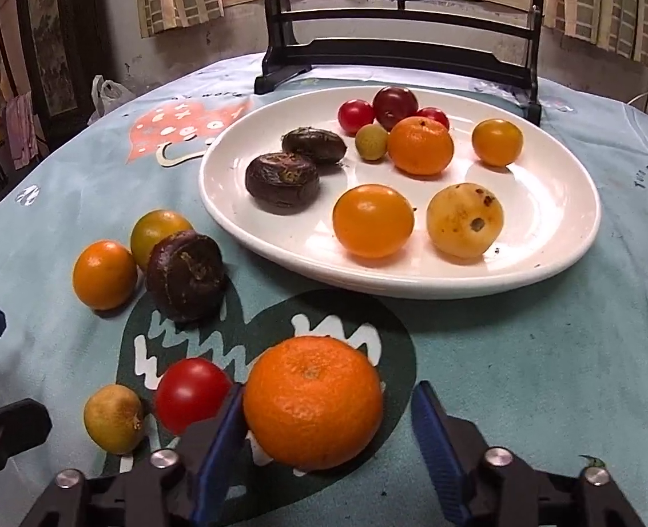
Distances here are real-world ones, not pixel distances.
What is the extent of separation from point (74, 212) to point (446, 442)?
1.064 ft

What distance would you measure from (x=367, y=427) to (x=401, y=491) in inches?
1.24

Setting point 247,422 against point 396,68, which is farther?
point 396,68

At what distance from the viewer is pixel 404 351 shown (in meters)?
0.14

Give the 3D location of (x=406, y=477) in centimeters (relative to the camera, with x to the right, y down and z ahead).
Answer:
(2.8, 7.3, 10.3)

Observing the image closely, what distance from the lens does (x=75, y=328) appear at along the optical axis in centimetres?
16.3

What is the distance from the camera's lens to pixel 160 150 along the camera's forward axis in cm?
31.3

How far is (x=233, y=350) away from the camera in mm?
148

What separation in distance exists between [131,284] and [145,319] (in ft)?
0.07

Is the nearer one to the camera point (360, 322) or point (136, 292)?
point (360, 322)

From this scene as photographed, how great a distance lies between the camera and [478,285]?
118mm

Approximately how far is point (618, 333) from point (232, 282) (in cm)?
20.0

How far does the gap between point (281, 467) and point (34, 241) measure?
29.0cm

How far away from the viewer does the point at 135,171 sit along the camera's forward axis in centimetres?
29.0

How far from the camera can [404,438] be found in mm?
114

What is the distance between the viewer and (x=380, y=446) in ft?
0.37

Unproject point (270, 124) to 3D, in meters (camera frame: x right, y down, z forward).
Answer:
(-0.043, -0.114, 0.270)

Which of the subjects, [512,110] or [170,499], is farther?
[512,110]

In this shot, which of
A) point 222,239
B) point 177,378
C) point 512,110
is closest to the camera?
point 177,378

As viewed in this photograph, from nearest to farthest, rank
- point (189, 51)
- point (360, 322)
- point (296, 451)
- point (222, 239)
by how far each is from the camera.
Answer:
point (296, 451), point (360, 322), point (222, 239), point (189, 51)

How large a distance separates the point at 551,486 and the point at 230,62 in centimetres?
77.7

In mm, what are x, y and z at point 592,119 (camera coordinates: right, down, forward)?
(361, -210, 347)

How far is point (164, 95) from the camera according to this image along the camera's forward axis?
0.47 meters
